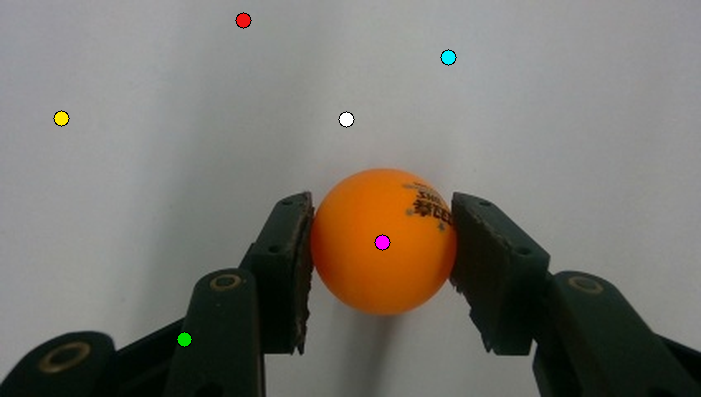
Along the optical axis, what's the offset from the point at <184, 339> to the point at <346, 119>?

The distance from the camera to the point at <346, 119> exceeds that to the point at <184, 339> by 9.8 cm.

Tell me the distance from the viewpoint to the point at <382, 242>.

The distance between the lens and the point at <382, 242> is 7.6 cm.

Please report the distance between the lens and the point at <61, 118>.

The point at <61, 118> appears at a camera distance of 16.8 cm.

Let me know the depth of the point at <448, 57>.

The estimated depth of the point at <448, 57> from the camera is 14.6 cm.

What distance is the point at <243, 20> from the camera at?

From the look of it, the point at <243, 20> is 15.9 cm from the camera.

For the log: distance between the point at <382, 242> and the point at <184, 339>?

The distance separating the point at <382, 242> and the point at <184, 339> is roughly 4.1 cm.

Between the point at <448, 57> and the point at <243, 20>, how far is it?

The Euclidean distance from the point at <243, 20> to the point at <448, 57> measures 9.1 cm.

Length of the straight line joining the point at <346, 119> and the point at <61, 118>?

The actual distance between the point at <346, 119> and the point at <61, 118> is close to 13.6 cm.

